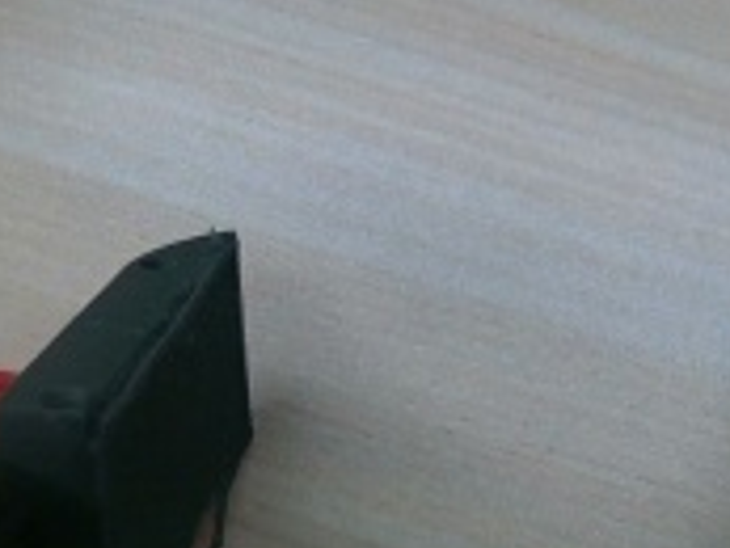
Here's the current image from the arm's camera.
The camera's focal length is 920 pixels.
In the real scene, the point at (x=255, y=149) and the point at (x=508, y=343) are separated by 0.04 m, point to point.
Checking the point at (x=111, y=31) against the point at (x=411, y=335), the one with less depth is the point at (x=411, y=335).
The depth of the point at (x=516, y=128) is 0.12 m.
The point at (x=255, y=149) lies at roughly 0.12 m from the camera.
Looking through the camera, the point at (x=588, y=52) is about 0.13 m away.
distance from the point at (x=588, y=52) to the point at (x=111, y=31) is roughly 0.07 m
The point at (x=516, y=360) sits 0.11 m from the camera.
